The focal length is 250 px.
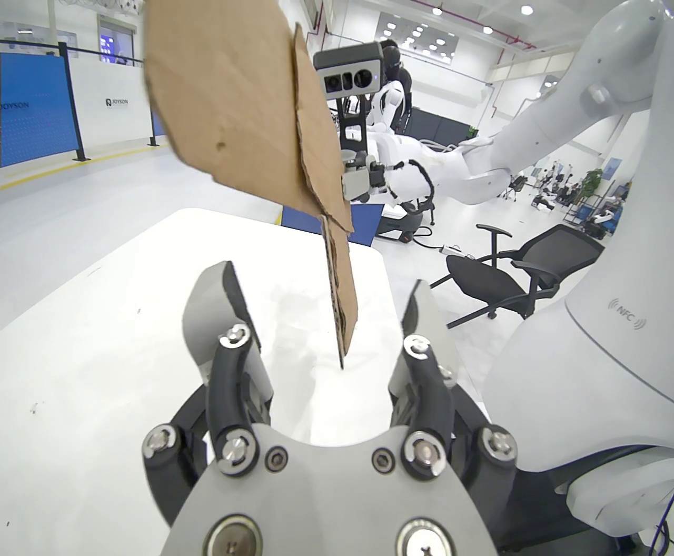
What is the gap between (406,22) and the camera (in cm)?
515.1

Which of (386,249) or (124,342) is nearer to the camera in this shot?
(124,342)

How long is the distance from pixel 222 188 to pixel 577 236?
3.267 metres

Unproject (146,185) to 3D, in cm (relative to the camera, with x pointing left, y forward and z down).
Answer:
(193.7, 260.0, -106.4)

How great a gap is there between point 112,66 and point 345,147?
437.7cm

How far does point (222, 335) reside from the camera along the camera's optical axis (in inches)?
3.45

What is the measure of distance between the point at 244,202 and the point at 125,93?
237.8cm

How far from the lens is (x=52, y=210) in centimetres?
182.6

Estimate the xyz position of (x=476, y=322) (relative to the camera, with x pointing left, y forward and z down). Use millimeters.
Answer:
(-1079, 1810, 275)

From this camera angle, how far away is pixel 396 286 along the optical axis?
6.447ft

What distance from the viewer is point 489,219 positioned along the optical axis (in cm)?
426.2

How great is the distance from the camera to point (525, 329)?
0.343 meters

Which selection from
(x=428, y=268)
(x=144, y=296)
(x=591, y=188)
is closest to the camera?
(x=144, y=296)

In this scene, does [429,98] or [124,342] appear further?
[429,98]

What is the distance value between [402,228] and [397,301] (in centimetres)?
111.6

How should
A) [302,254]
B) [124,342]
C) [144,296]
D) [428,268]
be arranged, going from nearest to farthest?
[124,342], [144,296], [302,254], [428,268]

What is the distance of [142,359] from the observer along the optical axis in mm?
328

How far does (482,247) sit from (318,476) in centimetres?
375.2

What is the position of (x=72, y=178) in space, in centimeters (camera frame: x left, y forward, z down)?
(257.0, 234.2, -107.1)

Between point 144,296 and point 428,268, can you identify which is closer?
point 144,296

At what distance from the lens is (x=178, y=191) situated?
8.661 ft

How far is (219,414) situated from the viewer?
0.068 meters

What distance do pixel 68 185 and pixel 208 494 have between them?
339.7 centimetres
